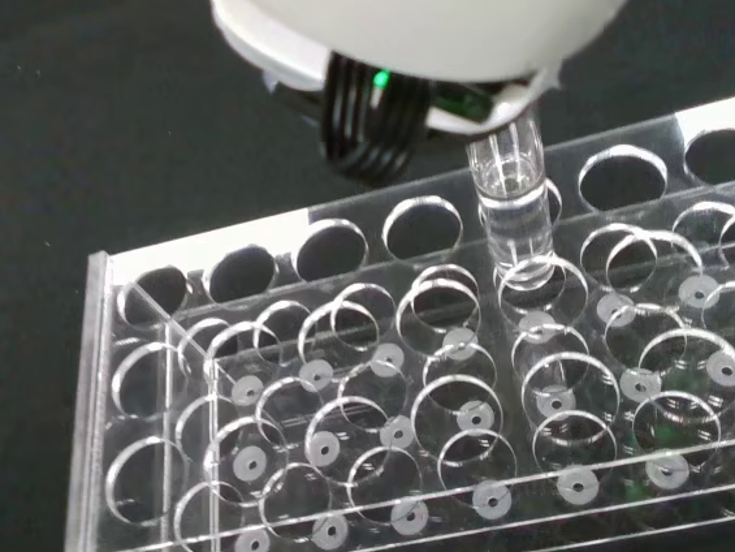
nearer the camera? point (428, 184) or point (165, 220)
Point (428, 184)

Point (135, 208) — depth in mm?
320mm

How far does the camera sit from point (44, 31) in mm?
392mm

Compute the depth of point (677, 531) in camera coordinates. [mm]
213mm

